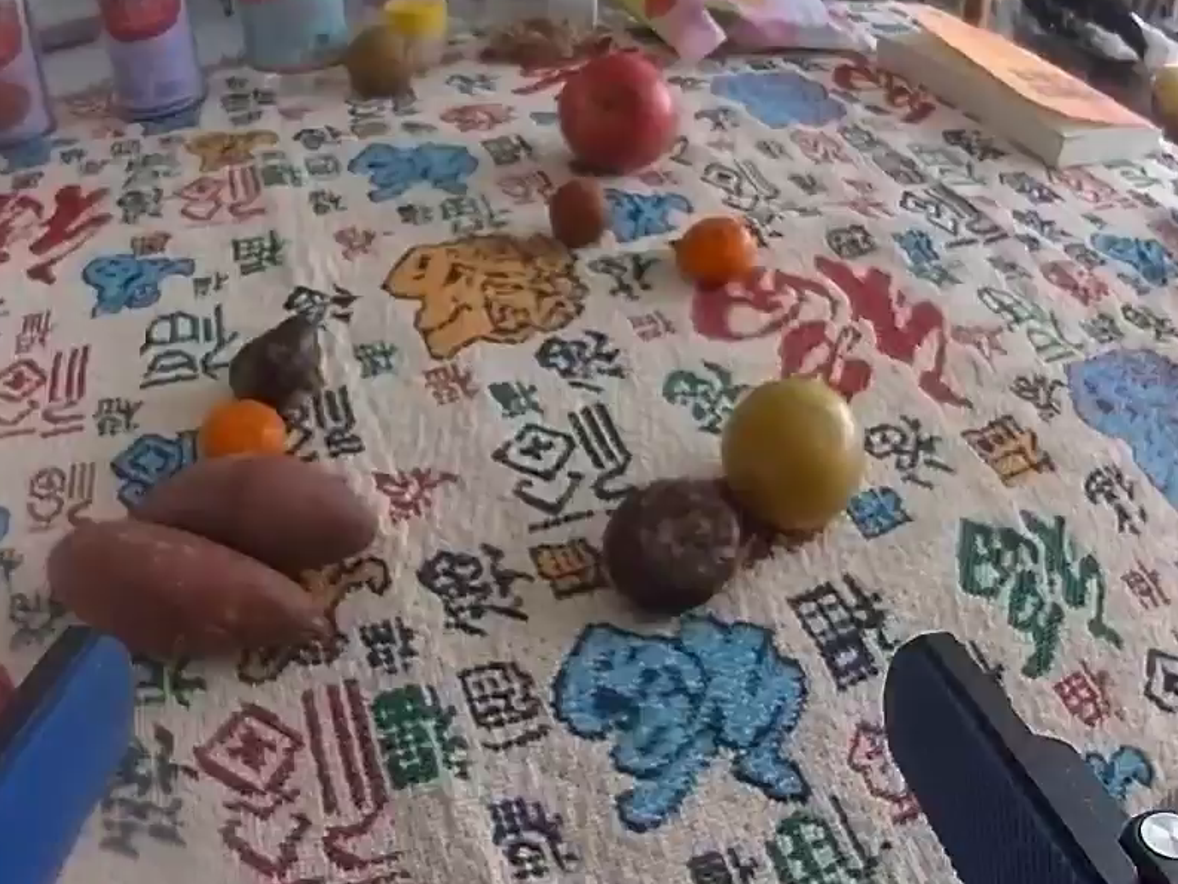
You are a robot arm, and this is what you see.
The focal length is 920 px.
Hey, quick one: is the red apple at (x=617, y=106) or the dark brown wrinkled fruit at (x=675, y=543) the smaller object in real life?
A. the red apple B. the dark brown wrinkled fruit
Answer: B
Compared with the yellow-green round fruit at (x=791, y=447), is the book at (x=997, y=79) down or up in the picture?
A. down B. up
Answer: B
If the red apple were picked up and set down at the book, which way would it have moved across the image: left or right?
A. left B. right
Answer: B
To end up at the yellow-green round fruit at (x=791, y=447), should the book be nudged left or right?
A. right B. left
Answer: B
